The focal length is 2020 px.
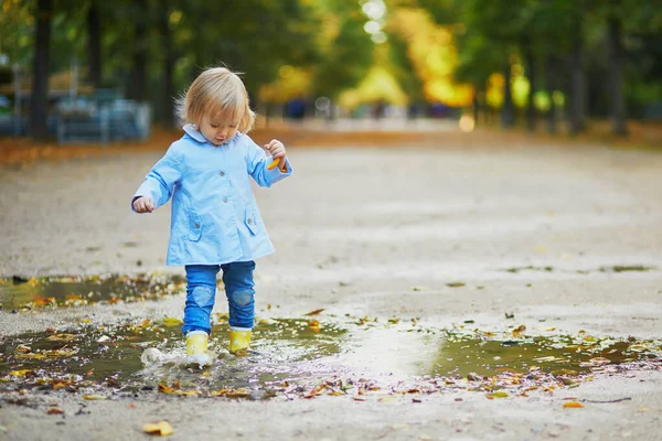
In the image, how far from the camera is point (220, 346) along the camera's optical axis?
10.1 m

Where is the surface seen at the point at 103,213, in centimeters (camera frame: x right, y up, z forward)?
(-252, 8, 2232)

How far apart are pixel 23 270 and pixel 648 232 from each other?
705 cm

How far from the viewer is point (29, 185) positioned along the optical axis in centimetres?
2823

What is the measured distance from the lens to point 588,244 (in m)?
17.8

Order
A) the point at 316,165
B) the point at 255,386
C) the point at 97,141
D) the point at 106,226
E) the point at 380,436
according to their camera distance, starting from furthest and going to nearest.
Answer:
the point at 97,141
the point at 316,165
the point at 106,226
the point at 255,386
the point at 380,436

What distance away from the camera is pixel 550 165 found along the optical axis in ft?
130

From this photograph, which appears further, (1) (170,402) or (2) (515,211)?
(2) (515,211)

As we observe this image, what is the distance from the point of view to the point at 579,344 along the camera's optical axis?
1013 cm

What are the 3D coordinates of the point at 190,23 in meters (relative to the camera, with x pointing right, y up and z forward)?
(-4.59, 6.42, 65.75)

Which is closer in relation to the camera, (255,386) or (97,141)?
(255,386)

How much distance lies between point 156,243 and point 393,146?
42924mm

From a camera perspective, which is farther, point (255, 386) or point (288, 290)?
point (288, 290)

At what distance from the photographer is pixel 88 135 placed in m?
51.8

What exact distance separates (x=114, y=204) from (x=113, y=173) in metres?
9.15

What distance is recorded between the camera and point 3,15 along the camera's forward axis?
127 feet

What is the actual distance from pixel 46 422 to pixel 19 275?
7.07 meters

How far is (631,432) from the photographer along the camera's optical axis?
23.5 ft

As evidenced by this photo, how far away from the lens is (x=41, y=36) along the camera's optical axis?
47.7 meters

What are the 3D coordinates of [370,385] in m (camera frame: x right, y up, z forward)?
(0.17, -0.70, 8.52)

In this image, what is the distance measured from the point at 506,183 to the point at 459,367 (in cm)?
2232

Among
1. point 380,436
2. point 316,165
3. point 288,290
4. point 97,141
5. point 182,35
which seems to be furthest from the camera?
point 182,35

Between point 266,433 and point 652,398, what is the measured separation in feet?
5.85
